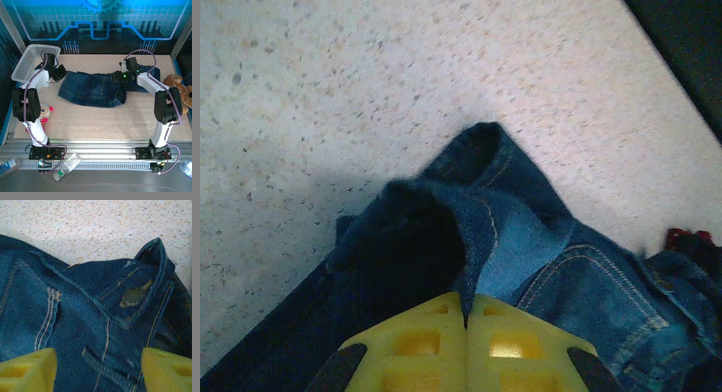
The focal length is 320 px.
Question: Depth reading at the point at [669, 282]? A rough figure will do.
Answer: approx. 0.30 metres

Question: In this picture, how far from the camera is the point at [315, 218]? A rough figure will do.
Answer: approx. 0.18 metres

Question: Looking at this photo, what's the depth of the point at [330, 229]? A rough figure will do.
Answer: approx. 0.18 metres

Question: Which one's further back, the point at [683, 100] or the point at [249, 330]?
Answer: the point at [683, 100]

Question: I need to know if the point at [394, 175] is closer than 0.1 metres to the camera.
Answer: nope

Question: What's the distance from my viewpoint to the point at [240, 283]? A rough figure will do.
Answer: approx. 0.16 metres

